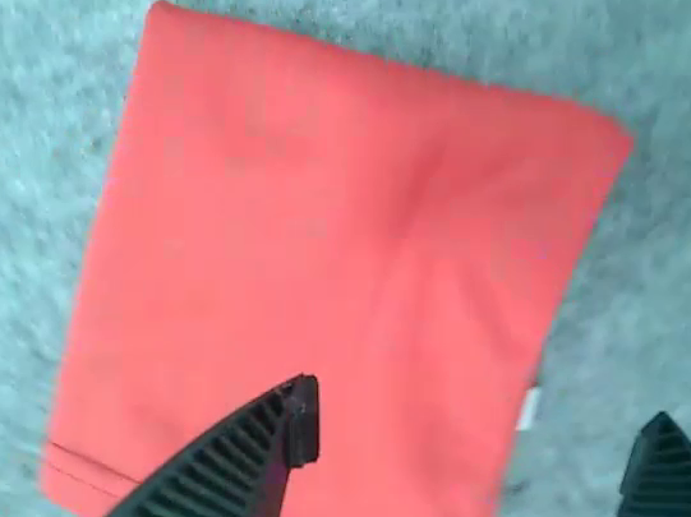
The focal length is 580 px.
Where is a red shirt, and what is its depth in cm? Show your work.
Location: (336, 273)
Endpoints: (85, 265), (530, 383)
Size in pixels = √((530 - 85)² + (383 - 265)²) = 460 px
Real size ≈ 16.1 cm
Depth = focal length · real size / size in pixels = 580 · 16.1 / 460 = 20.3 cm
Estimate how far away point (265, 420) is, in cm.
11.5
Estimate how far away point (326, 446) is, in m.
0.21
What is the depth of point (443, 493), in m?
0.20
